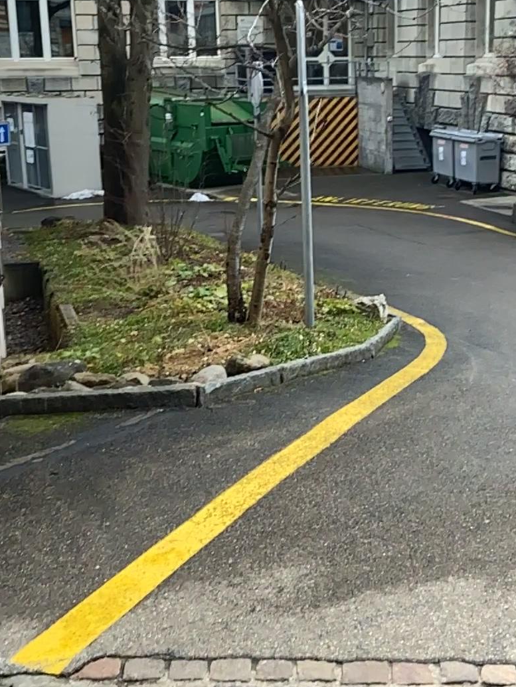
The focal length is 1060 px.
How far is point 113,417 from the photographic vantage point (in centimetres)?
506

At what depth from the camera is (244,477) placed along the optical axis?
425cm

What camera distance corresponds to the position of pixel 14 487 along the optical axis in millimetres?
4102

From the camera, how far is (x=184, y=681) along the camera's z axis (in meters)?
2.79

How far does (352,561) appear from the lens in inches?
136

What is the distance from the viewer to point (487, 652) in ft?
9.47

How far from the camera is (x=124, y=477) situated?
13.9 ft

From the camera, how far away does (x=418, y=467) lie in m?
4.38

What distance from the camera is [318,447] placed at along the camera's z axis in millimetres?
4610
